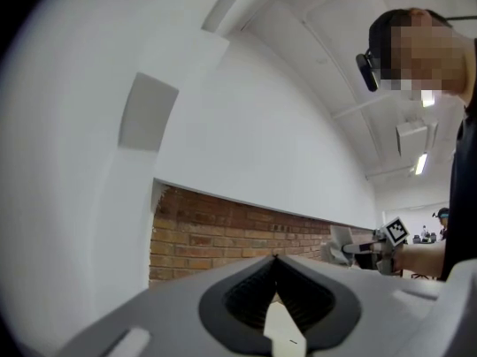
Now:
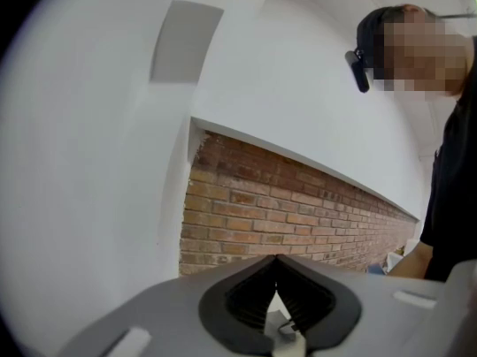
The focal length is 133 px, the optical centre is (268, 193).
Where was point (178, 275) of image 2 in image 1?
hidden
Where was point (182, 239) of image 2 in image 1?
[151, 281]
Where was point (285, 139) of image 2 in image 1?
[233, 191]
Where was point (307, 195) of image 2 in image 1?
[259, 231]
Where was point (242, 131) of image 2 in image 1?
[196, 188]
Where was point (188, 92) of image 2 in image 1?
[151, 159]
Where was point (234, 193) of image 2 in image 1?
[193, 236]
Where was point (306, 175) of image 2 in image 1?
[256, 214]
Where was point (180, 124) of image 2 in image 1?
[145, 188]
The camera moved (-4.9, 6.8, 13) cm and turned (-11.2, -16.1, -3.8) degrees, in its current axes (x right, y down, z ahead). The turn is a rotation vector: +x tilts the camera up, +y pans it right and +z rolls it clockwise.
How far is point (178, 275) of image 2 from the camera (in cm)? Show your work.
Same point in image 1: hidden, so can't triangulate
Depth by eye: about 45.9 cm
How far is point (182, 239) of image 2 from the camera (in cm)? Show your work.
Same point in image 1: (151, 281)
Lens distortion: too large to triangulate
Depth by eye: about 47.3 cm
